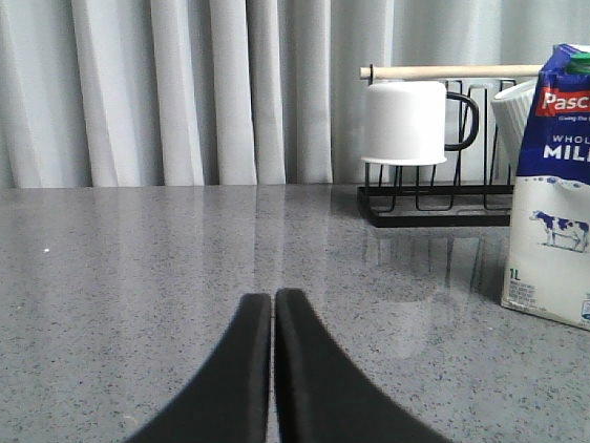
the point at column 91, row 174 distance to camera (cm): 78
the point at column 276, row 337 distance to camera (cm): 10
the point at column 68, row 410 distance to camera (cm): 31
the point at column 145, row 48 distance to camera (cm): 74
the point at column 58, row 441 distance to camera (cm): 28
